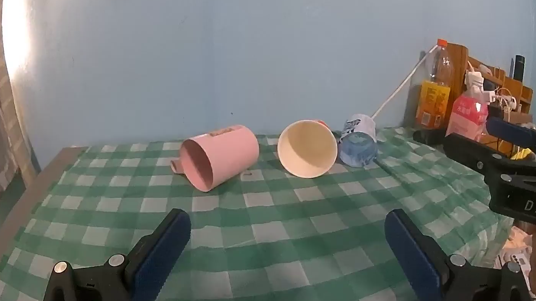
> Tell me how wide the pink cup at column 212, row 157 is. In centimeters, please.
6.5 centimetres.
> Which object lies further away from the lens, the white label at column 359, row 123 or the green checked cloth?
The white label.
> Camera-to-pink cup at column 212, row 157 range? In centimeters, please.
26.7 centimetres.
